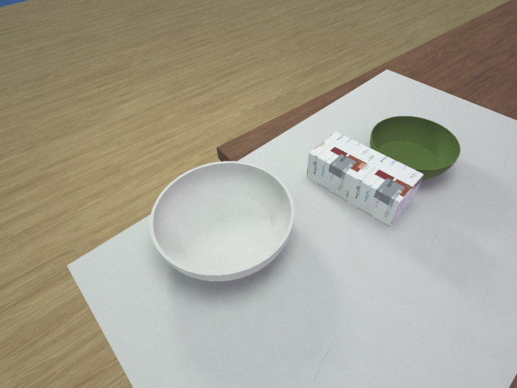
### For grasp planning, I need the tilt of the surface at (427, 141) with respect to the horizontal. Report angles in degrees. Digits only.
56

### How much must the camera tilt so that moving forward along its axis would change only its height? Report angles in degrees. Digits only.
42

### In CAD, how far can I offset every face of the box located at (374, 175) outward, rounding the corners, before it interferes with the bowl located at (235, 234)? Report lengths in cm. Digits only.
6.3

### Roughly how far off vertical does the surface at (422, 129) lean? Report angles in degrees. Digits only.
19

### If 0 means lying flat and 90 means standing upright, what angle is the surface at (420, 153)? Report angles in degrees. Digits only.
0

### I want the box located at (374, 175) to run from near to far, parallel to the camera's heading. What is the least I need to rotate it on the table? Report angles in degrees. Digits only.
43

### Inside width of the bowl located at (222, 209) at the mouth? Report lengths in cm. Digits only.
16.7

